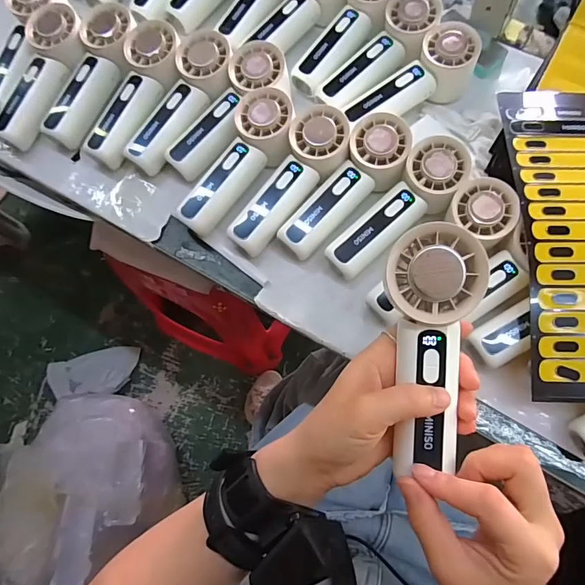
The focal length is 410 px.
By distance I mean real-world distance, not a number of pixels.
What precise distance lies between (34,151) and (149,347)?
0.77m

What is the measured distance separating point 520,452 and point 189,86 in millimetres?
453

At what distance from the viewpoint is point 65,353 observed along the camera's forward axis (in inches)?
49.45

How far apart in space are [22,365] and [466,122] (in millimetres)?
1294

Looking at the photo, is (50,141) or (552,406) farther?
(50,141)

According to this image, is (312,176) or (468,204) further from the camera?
(312,176)

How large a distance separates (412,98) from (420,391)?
0.34m

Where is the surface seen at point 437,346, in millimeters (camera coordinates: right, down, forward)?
(86, 32, 236)

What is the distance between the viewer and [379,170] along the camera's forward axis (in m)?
0.39

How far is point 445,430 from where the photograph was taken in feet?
0.77

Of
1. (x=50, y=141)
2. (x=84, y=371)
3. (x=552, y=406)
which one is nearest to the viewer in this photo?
(x=552, y=406)

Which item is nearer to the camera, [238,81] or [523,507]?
[523,507]

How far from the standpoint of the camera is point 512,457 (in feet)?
0.70

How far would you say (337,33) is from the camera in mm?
471

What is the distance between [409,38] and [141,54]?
0.29 metres

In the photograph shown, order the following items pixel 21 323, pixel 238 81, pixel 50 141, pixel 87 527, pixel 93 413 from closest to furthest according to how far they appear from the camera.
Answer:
pixel 238 81, pixel 50 141, pixel 87 527, pixel 93 413, pixel 21 323

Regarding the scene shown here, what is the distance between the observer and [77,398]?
3.152 ft

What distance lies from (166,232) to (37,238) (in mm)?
1135

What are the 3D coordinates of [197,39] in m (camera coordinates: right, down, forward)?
(-0.098, -0.266, 0.464)

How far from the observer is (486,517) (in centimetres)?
19.9

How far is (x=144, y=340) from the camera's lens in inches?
47.44

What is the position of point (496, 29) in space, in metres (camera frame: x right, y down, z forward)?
(0.240, -0.306, 0.481)

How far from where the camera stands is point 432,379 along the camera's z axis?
0.772 feet
